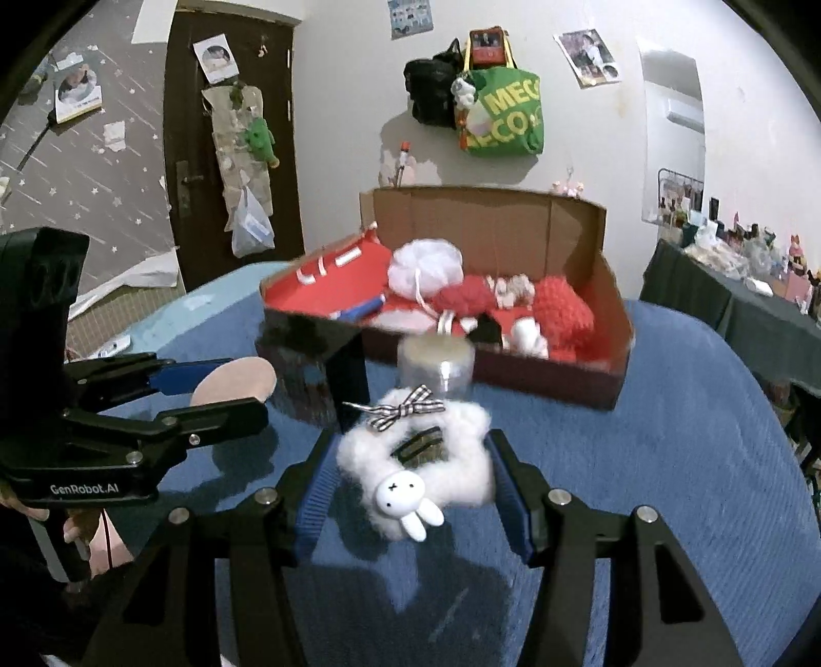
(1) In the real world, how wide is the red plush at (x=471, y=297) (metres)?
Solution: 0.039 m.
(2) Let me know the depth of the red plush at (x=471, y=297). Answer in metres.
Solution: 0.333 m.
(3) I need to know which of the cardboard box at (x=506, y=232) and the fluffy white hair clip at (x=463, y=478) is farther from the camera.
Solution: The cardboard box.
(4) Based on this photo, what's the distance between the red plush at (x=471, y=297) and the fluffy white hair clip at (x=463, y=478) (metres)?
Solution: 0.261 m.
